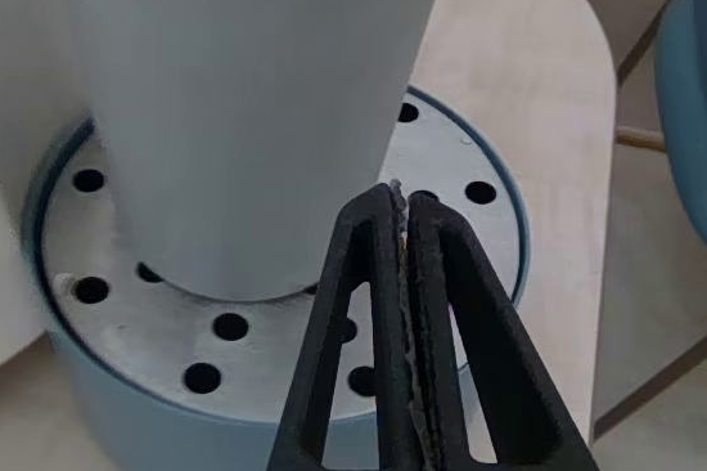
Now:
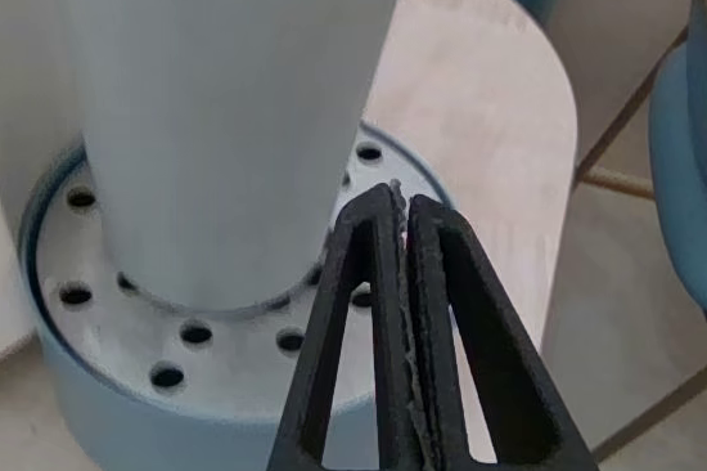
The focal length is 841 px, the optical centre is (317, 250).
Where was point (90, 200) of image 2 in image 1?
[100, 182]
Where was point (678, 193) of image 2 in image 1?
[690, 143]
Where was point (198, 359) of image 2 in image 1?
[236, 357]
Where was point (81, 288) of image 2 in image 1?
[96, 281]
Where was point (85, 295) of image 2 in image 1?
[102, 289]
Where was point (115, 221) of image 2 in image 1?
[130, 204]
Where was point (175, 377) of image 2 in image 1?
[212, 379]
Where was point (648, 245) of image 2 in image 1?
[655, 197]
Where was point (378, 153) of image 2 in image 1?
[416, 112]
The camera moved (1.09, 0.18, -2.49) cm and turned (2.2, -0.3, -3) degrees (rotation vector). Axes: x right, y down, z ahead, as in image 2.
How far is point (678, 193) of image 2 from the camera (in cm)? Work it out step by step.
Same point in image 1: (690, 143)
Lens distortion: small
Without the rotation = (690, 143) rotated by (-2.2, 0.3, 3) degrees = (698, 195)
Disparity in x = 698 - 678 = 20 px
Pixels from centre = 698 - 317 = 381 px
Depth = (focal length × move right - pixels from centre × move ahead) / disparity = (841 × 1.09 - 381 × (-2.49)) / 20 = (916.69 - (-948.69)) / 20 = 1865.38 / 20 = 93.3 cm
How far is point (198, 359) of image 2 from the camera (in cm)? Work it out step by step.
Same point in image 1: (236, 357)
Lens distortion: small
Without the rotation = (236, 357) rotated by (-2.2, 0.3, 3) degrees = (234, 386)
Disparity in x = 234 - 198 = 36 px
Pixels from centre = 234 - 317 = -83 px
Depth = (focal length × move right - pixels from centre × move ahead) / disparity = (841 × 1.09 - (-83) × (-2.49)) / 36 = (916.69 - 206.67) / 36 = 710.02 / 36 = 19.7 cm
